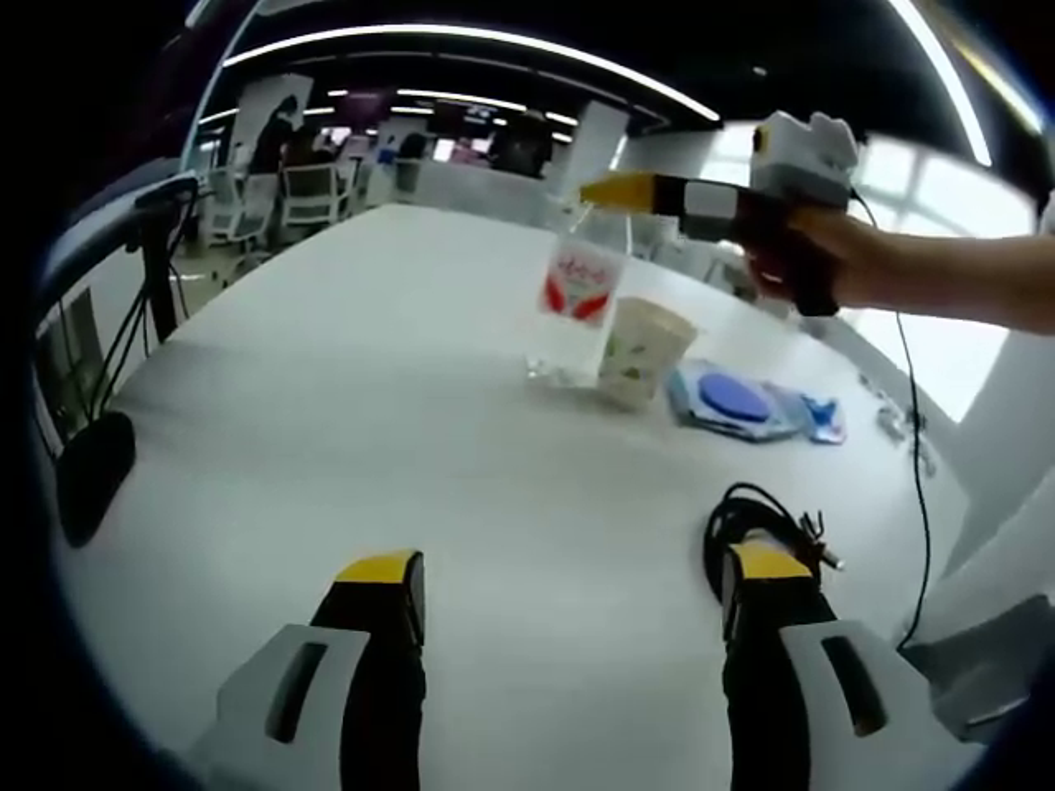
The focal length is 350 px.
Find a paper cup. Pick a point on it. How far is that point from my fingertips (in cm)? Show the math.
Where the fingertips would meet: at (555, 541), depth ≈ 12.4 cm
Paper cup: at (650, 336), depth ≈ 24.9 cm
Ahead = object depth - fingertip depth = 24.9 - 12.4 = 12.5 cm
Right of the fingertips ≈ 6.7 cm
Down from the fingertips ≈ -10.2 cm
Distance = sqrt(ahead^2 + right^2 + down^2) = sqrt(12.5^2 + 6.7^2 + (-10.2)^2) = 17.5 cm
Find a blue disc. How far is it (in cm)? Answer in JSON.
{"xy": [722, 394], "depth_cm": 36.2}
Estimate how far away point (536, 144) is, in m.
2.07
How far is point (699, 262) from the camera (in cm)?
318.9
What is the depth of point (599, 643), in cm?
13.3
